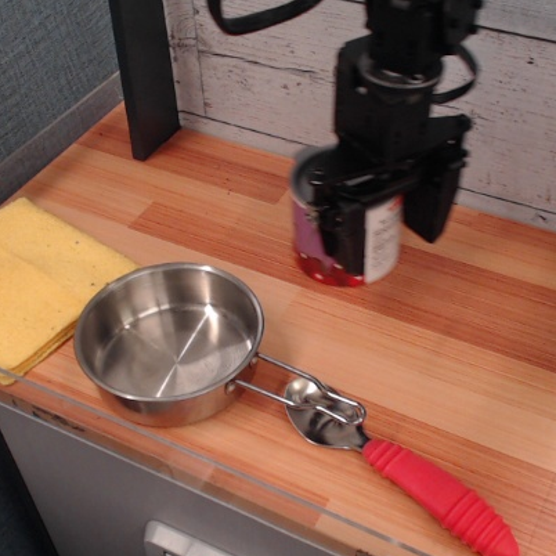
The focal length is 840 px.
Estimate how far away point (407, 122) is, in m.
0.409
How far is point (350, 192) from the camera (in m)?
0.427
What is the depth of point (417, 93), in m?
0.400
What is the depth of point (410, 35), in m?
0.377
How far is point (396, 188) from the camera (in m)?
0.444
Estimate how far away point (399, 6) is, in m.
0.372
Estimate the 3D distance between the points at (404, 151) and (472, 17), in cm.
7.0
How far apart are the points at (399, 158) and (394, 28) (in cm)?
6.6
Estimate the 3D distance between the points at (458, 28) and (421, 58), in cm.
2.2
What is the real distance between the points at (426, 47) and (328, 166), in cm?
7.2
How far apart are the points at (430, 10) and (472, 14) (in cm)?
3.4
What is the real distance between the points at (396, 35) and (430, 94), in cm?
3.8
